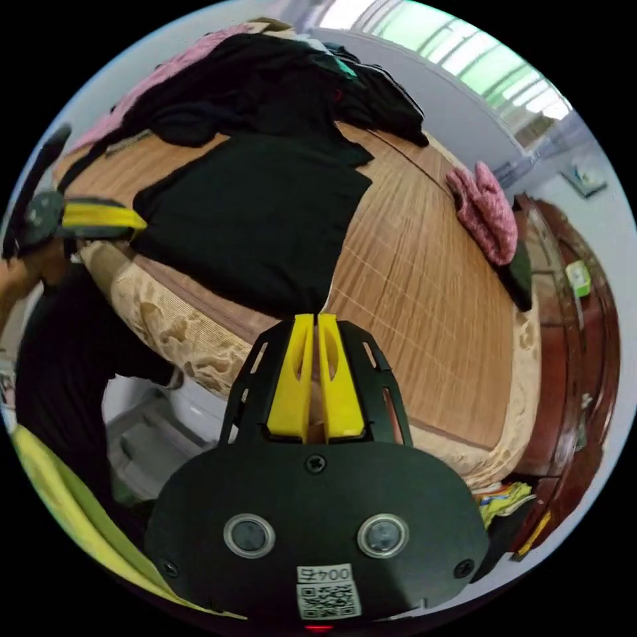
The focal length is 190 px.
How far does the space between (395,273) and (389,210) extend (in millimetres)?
132

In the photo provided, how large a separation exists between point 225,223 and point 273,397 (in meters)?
0.159

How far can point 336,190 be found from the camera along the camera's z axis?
0.184 meters

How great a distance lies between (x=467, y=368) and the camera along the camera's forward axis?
266mm

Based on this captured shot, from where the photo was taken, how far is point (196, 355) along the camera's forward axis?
5.98 inches

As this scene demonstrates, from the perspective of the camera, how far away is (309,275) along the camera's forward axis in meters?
0.168

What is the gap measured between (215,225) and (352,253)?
6.33 inches

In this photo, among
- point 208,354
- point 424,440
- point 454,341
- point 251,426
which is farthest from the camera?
point 454,341

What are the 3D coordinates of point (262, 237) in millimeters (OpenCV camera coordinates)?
(-51, -78, 156)

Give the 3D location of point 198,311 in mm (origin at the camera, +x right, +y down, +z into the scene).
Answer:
(-110, -9, 150)

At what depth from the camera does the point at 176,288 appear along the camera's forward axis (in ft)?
0.478

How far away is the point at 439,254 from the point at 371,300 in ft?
0.695

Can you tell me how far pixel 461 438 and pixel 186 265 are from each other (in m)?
0.472

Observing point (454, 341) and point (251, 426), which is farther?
point (454, 341)

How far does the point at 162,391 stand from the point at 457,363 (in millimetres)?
802

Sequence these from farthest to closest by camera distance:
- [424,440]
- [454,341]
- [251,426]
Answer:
[454,341]
[424,440]
[251,426]

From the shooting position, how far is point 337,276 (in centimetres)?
20.7

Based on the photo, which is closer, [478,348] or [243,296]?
[243,296]

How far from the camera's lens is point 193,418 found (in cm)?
47.2

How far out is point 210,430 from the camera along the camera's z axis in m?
0.482

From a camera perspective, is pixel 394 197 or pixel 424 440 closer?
pixel 424 440

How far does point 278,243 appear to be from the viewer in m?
0.160

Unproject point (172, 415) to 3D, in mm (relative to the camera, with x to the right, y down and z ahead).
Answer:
(-455, 295, 430)
